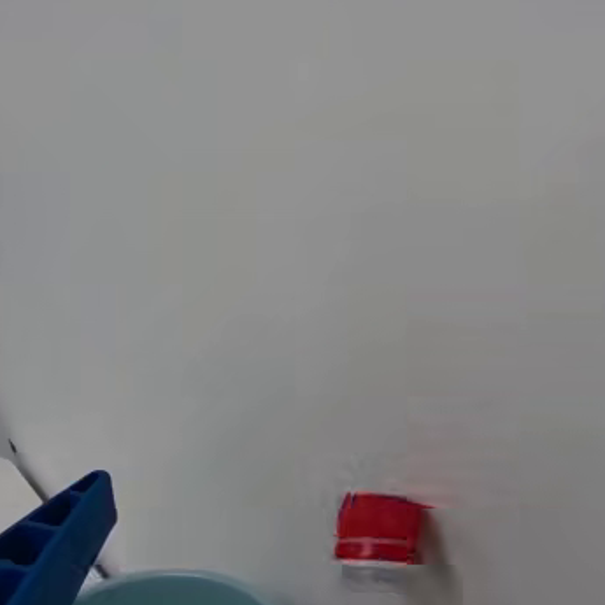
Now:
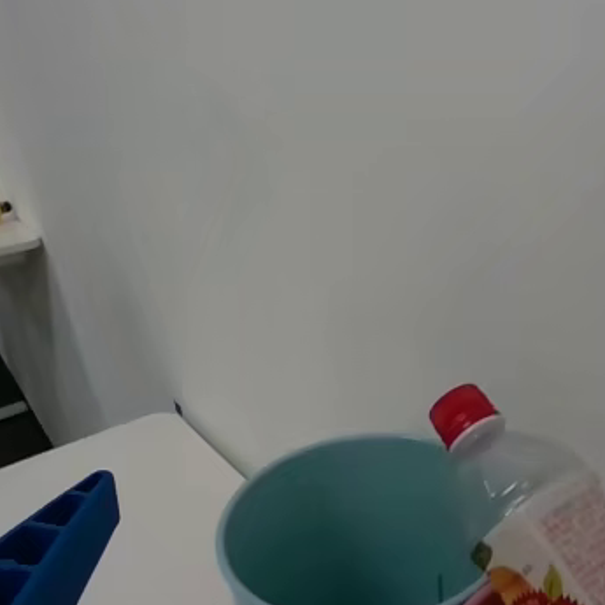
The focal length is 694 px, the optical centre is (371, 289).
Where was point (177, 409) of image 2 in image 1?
[12, 452]
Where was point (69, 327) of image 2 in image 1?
out of view
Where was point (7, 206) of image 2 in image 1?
out of view
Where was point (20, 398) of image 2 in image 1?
out of view
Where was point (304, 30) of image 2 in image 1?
[64, 44]
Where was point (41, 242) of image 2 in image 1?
out of view
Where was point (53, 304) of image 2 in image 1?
out of view
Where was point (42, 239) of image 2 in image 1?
out of view
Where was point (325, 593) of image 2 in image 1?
out of view
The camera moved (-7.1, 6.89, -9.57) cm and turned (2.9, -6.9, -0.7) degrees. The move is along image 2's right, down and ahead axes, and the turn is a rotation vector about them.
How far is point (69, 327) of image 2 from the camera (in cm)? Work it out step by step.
Match in image 1: out of view, so can't triangulate
Depth ≈ 151.2 cm
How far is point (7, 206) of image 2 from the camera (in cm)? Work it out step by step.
Match in image 1: out of view, so can't triangulate
Depth ≈ 172.9 cm
